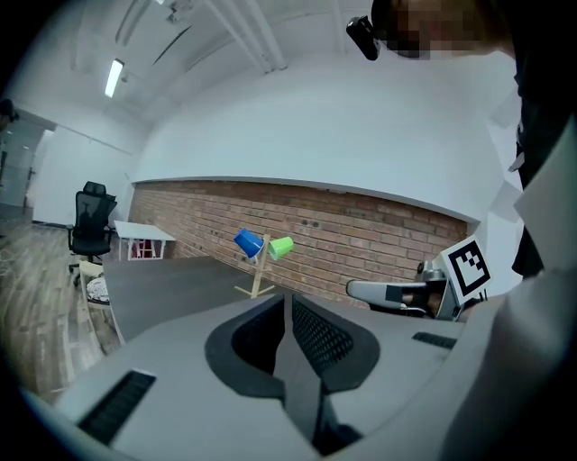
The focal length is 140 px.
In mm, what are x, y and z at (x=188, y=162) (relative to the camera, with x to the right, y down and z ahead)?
(-1061, -710, 1203)

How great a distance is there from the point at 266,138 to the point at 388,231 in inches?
40.80

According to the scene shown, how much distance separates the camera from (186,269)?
2.308ft

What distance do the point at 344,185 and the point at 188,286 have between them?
952 mm

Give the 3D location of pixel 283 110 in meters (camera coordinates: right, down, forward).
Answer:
(-0.029, -0.927, 0.874)

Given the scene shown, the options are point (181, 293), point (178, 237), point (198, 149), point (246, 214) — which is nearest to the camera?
point (181, 293)

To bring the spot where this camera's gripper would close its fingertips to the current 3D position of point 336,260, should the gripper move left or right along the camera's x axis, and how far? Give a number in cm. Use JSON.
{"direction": "right", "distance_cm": 29.3}

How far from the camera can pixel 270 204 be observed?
3.194ft

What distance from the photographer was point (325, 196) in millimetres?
853

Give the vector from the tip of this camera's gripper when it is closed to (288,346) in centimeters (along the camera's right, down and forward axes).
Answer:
(-0.3, 33.5, 25.5)

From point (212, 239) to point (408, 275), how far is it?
1.493 meters

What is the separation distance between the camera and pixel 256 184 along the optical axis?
3.384 feet

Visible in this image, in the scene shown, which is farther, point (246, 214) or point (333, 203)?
point (246, 214)

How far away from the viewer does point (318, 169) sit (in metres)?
0.742

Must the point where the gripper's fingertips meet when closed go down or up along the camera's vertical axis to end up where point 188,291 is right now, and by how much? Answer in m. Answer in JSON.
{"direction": "down", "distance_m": 0.237}

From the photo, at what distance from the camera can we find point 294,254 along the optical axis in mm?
878

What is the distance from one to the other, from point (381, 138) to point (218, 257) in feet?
4.798

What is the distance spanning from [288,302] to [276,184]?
2.576 ft

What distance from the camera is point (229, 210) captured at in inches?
42.95

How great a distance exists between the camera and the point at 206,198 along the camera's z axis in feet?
3.954

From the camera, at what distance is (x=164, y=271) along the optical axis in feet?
1.917

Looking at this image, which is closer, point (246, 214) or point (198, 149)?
point (246, 214)

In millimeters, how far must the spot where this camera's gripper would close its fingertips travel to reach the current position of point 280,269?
819

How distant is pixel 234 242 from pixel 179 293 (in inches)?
23.50

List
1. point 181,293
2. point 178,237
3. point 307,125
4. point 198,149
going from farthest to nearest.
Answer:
1. point 178,237
2. point 198,149
3. point 307,125
4. point 181,293

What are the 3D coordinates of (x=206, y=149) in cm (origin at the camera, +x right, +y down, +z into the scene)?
(-80.5, -78.6, 112.5)

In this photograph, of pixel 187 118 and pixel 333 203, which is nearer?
pixel 333 203
